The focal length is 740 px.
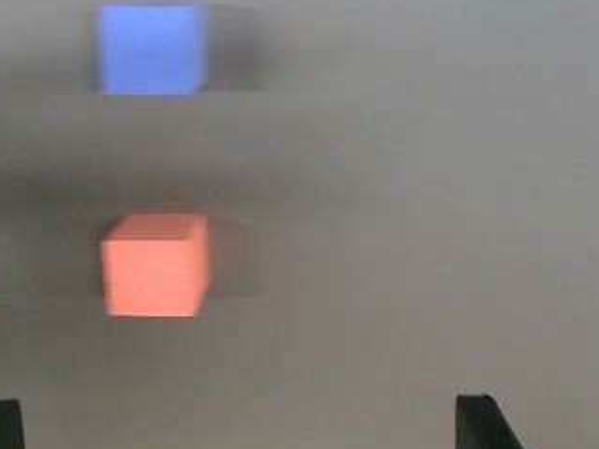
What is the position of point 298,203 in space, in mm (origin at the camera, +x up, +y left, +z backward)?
(17, 1, -576)

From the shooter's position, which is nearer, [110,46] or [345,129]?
[110,46]

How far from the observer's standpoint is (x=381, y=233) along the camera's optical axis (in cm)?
58.1

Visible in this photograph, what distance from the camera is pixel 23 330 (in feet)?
2.07

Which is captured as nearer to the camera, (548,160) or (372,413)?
(548,160)

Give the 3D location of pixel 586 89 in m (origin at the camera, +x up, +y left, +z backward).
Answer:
(0.099, -0.210, -0.530)

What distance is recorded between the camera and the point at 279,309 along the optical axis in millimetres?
610

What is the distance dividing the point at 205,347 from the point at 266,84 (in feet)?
0.75

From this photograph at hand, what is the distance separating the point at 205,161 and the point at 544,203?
0.860ft

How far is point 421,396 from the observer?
631mm

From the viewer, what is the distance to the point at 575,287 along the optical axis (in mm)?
587

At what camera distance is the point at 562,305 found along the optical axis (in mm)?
593

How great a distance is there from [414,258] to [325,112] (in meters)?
0.14

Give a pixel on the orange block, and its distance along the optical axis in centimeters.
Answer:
(154, 264), 53.6 centimeters

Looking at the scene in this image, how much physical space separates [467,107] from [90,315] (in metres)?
0.35

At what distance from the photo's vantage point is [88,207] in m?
0.59

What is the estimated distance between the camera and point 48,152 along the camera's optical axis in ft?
1.88
